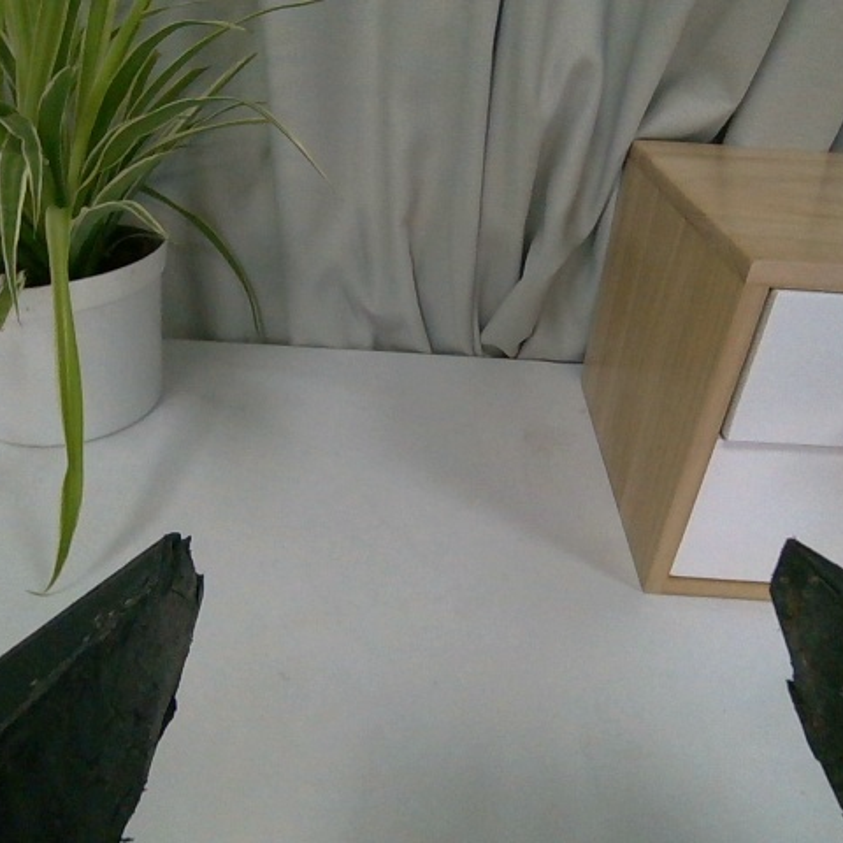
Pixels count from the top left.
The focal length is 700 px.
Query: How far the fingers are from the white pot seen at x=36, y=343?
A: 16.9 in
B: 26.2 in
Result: A: 16.9 in
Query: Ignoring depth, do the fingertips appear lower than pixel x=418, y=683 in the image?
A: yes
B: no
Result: B: no
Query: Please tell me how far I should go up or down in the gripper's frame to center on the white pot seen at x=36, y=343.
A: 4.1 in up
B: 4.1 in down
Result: B: 4.1 in down
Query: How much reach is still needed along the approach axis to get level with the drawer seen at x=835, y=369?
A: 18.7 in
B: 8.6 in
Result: B: 8.6 in
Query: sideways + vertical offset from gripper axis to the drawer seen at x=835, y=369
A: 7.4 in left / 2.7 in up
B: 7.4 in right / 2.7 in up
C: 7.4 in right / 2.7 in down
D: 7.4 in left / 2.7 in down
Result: C: 7.4 in right / 2.7 in down
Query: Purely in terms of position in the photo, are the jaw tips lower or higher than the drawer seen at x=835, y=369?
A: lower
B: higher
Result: A: lower
